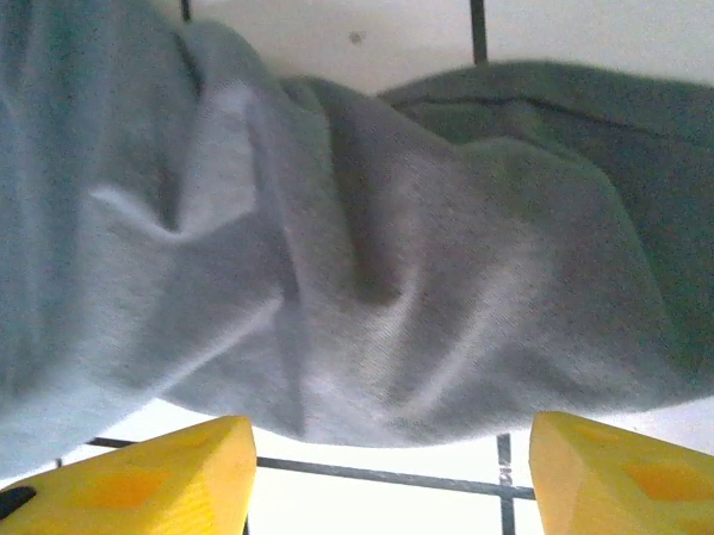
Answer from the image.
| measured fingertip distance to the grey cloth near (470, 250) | 5.2cm |
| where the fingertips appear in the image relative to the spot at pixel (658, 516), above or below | above |
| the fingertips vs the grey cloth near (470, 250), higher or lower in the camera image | lower |
